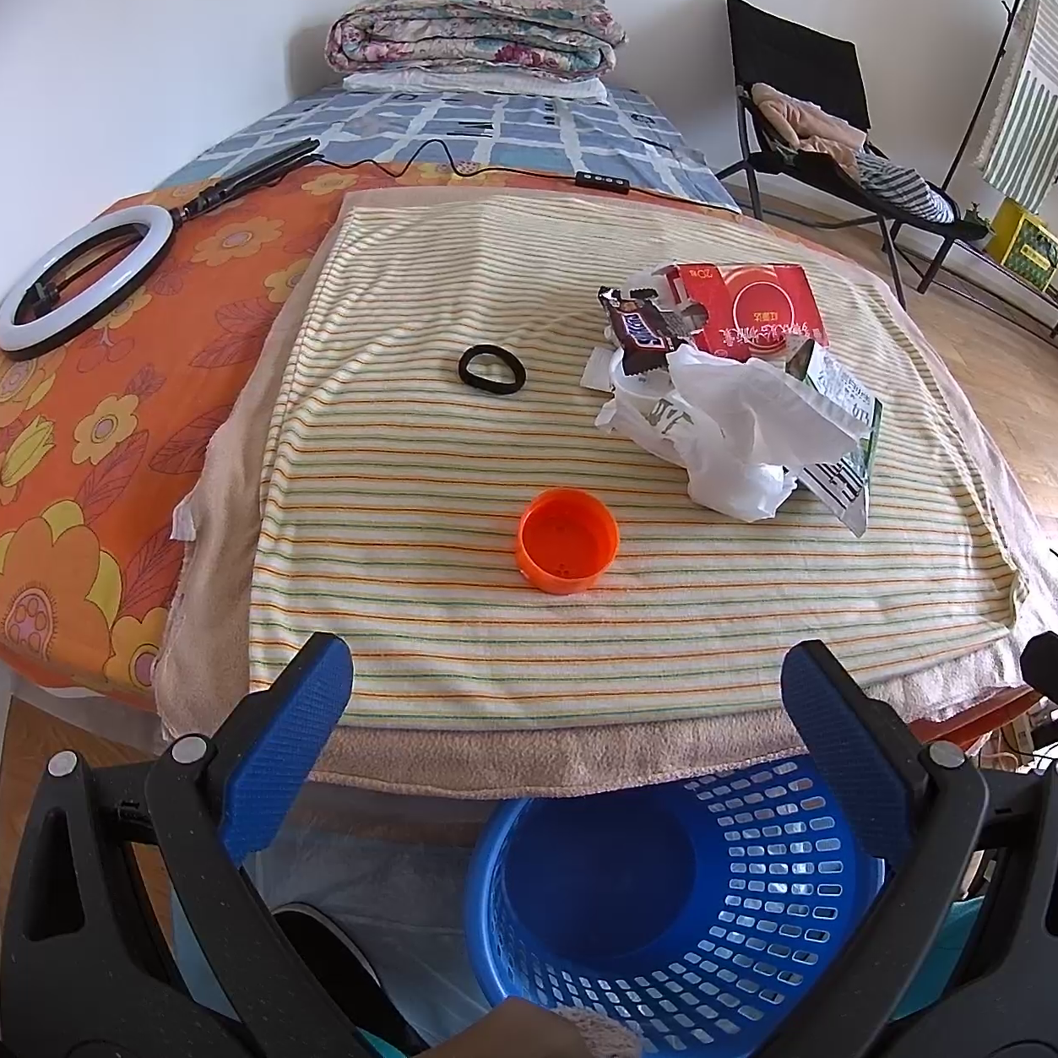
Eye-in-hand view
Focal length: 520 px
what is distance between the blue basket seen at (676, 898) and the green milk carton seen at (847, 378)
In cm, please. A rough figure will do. ~48 cm.
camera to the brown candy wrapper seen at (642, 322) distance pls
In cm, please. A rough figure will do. ~31 cm.
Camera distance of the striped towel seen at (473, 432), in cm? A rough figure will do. ~28 cm.
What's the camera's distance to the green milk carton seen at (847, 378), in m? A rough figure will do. ~0.32 m.
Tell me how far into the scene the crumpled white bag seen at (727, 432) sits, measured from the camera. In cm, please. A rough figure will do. ~22 cm.
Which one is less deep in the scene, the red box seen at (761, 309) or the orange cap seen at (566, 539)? The orange cap.
